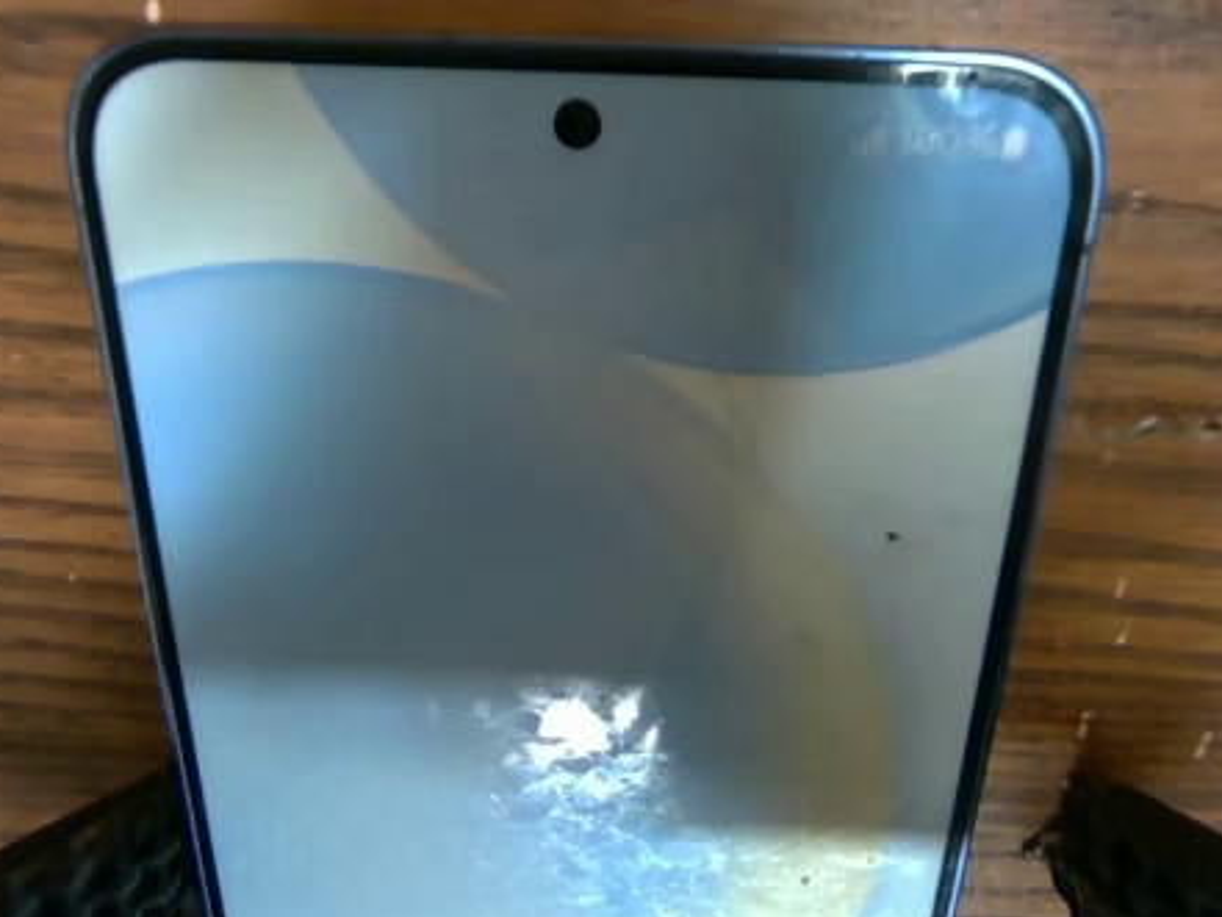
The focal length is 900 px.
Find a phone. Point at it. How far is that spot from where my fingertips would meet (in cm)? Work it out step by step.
Where the fingertips would meet: at (638, 818), depth ~ 9.5 cm
Phone: at (586, 319), depth ~ 7.1 cm
Ahead = object depth - fingertip depth = 7.1 - 9.5 = -2.4 cm
Right of the fingertips ~ -0.4 cm
Down from the fingertips ~ -4.8 cm
Total distance = sqrt(ahead**2 + right**2 + down**2) = sqrt((-2.4)**2 + (-0.4)**2 + (-4.8)**2) = 5.4 cm
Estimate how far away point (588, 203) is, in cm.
6.8
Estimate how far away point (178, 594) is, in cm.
7.9
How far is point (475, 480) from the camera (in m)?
0.07
